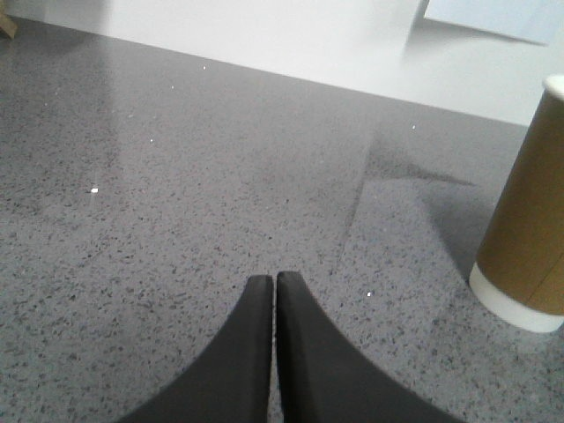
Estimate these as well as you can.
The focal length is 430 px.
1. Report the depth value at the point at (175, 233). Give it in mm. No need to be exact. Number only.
266
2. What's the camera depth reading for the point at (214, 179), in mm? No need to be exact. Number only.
330
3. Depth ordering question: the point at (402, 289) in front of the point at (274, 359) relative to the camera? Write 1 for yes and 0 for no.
0
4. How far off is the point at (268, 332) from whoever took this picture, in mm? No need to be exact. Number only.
88
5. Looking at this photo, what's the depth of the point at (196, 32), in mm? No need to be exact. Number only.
622
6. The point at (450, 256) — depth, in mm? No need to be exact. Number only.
298
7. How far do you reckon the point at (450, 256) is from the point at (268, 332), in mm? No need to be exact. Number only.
244
